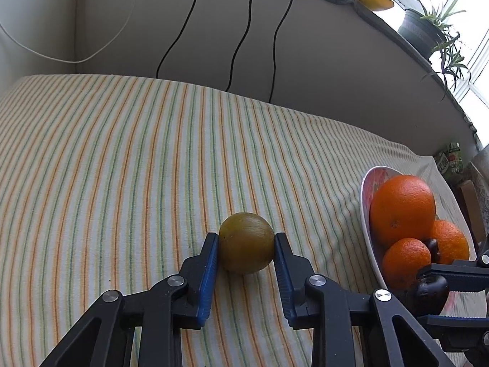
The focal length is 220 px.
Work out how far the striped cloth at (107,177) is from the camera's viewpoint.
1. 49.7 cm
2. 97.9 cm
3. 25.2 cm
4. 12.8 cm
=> 4
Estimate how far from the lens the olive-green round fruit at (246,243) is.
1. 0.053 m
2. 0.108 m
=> 2
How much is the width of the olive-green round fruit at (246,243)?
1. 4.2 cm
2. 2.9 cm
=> 2
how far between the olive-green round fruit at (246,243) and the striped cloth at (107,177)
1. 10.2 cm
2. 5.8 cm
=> 1
